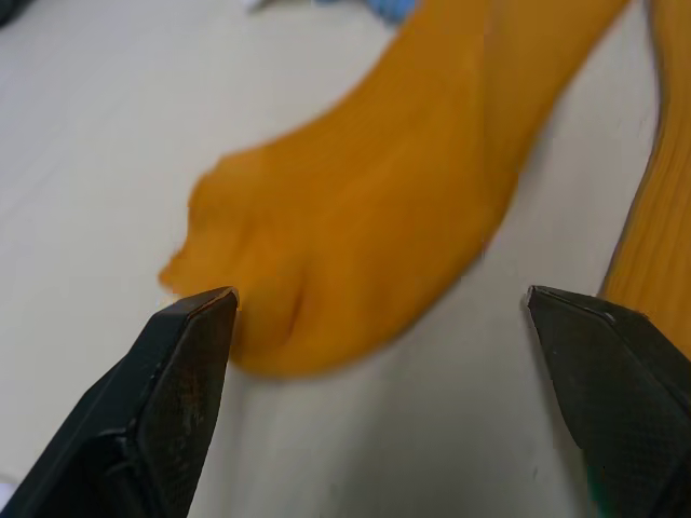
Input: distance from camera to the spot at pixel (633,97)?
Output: 132 millimetres.
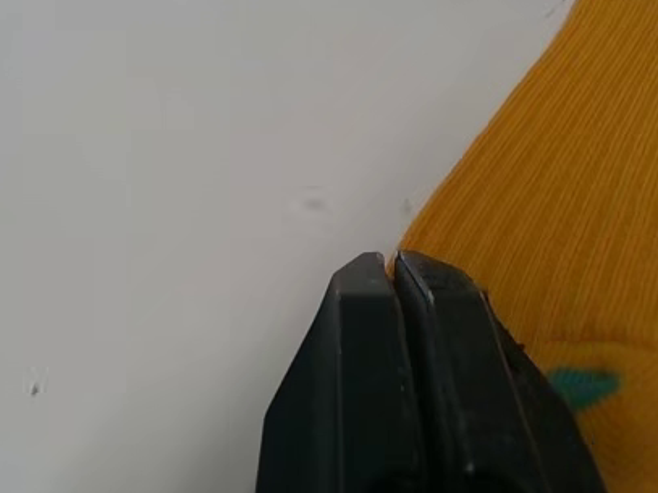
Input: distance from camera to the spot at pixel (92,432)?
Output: 100 millimetres.
